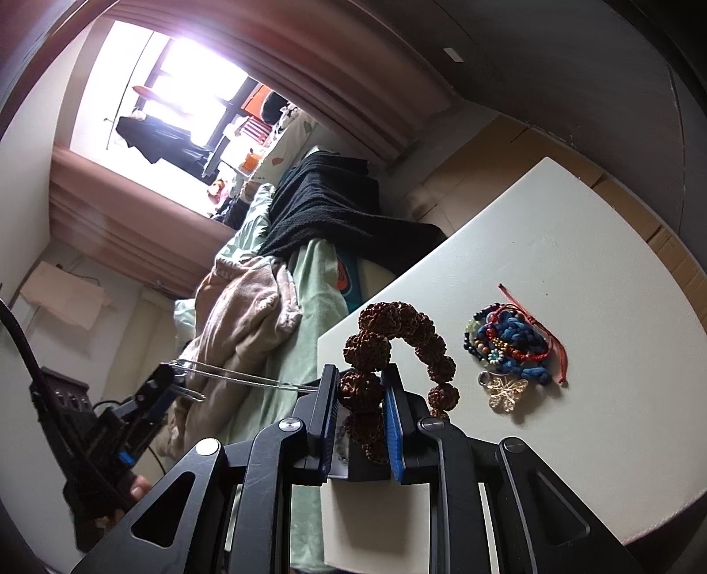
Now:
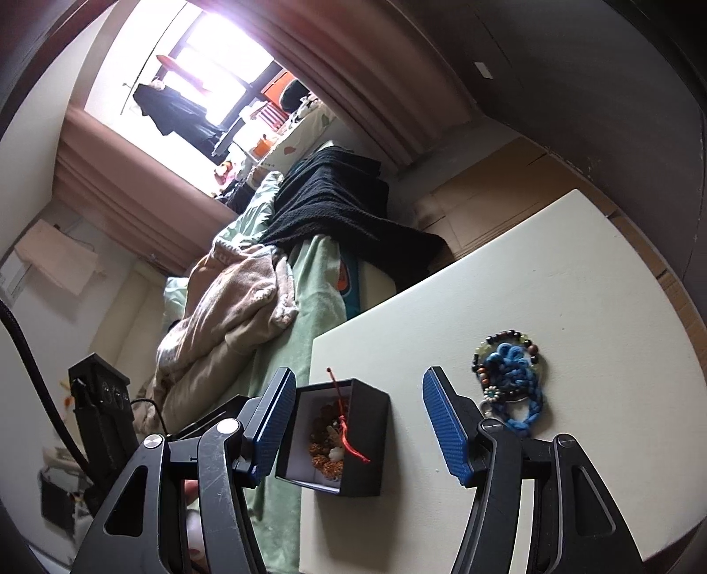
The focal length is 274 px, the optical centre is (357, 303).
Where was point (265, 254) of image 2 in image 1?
[265, 265]
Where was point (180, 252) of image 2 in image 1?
[185, 274]
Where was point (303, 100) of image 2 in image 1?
[283, 110]
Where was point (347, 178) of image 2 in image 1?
[335, 180]
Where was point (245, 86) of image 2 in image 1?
[225, 104]
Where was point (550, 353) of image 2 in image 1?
[538, 320]
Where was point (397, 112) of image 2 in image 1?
[376, 109]
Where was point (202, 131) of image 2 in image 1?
[189, 154]
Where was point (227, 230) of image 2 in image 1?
[227, 247]
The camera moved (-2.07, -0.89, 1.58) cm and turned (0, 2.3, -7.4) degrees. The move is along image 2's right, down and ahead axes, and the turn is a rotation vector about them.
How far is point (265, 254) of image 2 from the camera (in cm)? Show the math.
Same point in image 1: (265, 265)
Lens distortion: small
Corrected for the turn = (265, 265) rotated by (0, -2.3, 7.4) degrees = (258, 252)
Parallax in x = 258 − 265 = -7 px, too small to triangulate
Depth by eye ≈ 66.1 cm
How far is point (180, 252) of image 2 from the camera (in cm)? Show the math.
Same point in image 1: (185, 274)
Lens distortion: too large to triangulate
Depth by eye ≈ 187.6 cm
